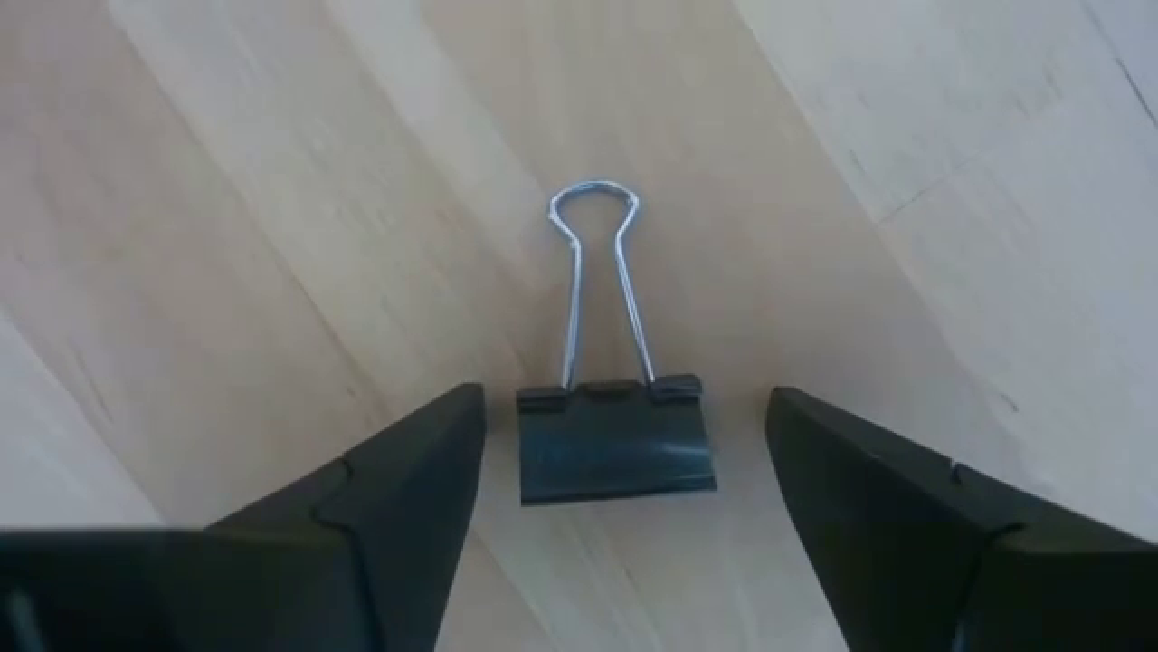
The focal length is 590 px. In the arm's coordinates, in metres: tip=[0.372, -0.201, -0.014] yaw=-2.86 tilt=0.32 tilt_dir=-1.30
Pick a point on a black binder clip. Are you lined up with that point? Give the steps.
Black binder clip: at (612, 435)
Going straight down, the gripper lands at: (634, 423)
Gap right in the image ≈ -0.004 m
Gap up in the image ≈ -0.001 m
Image right, in the arm's axes = (cos(yaw), sin(yaw)) = (cos(-2.86), sin(-2.86)) = (-0.961, -0.278)
Image up, in the arm's axes = (-sin(yaw), cos(yaw)) = (0.278, -0.961)
Move = gap right * image right + gap up * image up = -0.004 * (-0.961, -0.278) + (-0.001) * (0.278, -0.961) = (0.004, 0.002) m
Goal = tip + move = (0.372, -0.201) + (0.004, 0.002) = (0.376, -0.199) m
Distance to move = sqrt(0.004^2 + 0.002^2) = 0.004 m
Lined up (within 0.02 m)? 0.004 < 0.02, so yes
